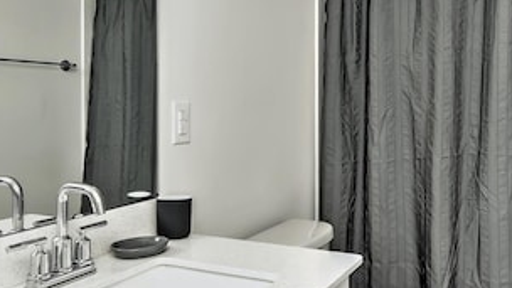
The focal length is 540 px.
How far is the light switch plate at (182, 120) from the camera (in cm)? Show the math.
Edge pixels: (181, 101), (181, 145)
Physical size ≈ 12.7 cm
Size in the image = 145 - 101 = 44 px
Distance from the camera = focal length · physical size / size in the image = 540 · 12.7 / 44 = 155.9 cm
